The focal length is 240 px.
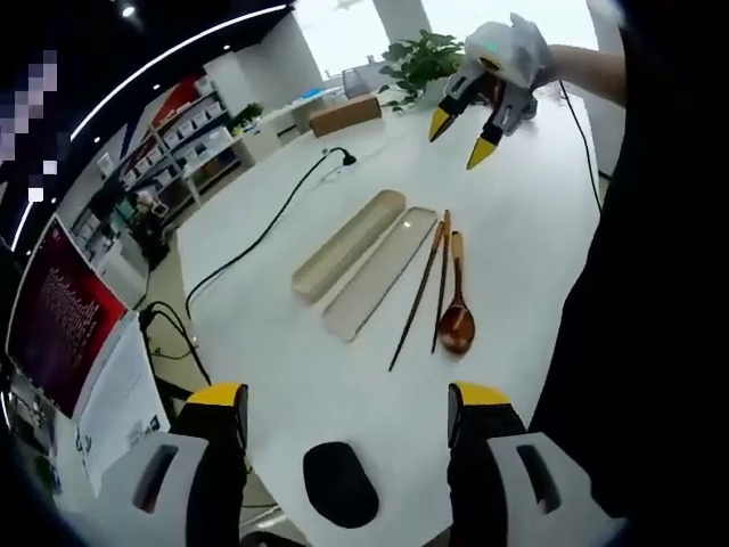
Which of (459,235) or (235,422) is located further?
(459,235)

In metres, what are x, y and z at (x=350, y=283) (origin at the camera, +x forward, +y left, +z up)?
(0.337, 0.011, -0.011)

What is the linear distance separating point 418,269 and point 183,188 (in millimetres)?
5039

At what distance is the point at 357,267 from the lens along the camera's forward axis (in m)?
0.351

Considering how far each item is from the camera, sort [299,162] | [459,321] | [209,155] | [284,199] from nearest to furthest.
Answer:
[459,321] < [284,199] < [299,162] < [209,155]

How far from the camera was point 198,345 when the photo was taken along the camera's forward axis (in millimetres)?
353

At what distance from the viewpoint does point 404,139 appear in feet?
2.014

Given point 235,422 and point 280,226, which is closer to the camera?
point 235,422

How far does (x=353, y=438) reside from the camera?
0.206m

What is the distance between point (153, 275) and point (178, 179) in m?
2.076

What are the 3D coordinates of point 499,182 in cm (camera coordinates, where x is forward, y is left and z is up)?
(38.0, -27.2, 17.7)

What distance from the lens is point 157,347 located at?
62.82 inches

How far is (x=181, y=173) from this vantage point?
3426mm

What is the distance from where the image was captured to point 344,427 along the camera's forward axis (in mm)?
216

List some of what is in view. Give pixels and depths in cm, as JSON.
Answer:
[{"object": "white round table", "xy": [535, 241], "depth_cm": 27.8}]

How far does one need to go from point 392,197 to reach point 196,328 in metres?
0.444

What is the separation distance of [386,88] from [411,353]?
1.035 meters

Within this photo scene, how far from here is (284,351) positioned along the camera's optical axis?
29.9 centimetres
